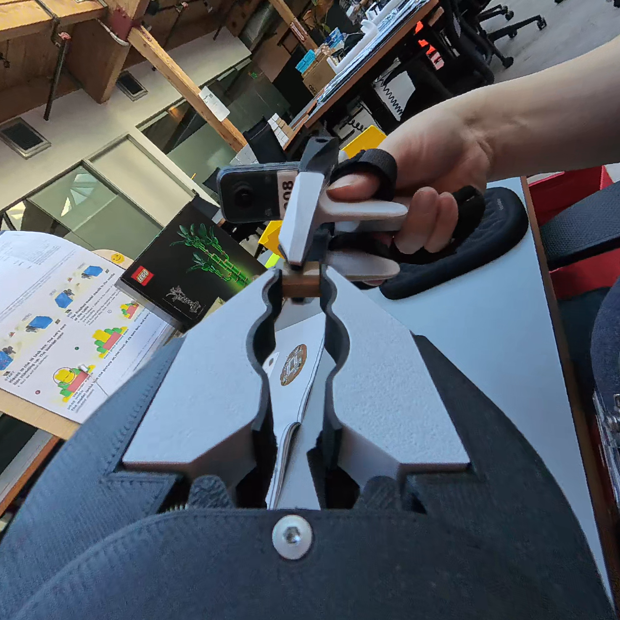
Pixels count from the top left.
Operator: How far does the camera sit from the surface at (544, 360)?
Robot: 26.3 centimeters
Operator: Find the distance between the surface at (65, 127) and the camera.
Robot: 443.0 centimeters
Operator: If you measured from the camera, would the surface at (580, 392) or the surface at (39, 191) be closer?
Robot: the surface at (580, 392)
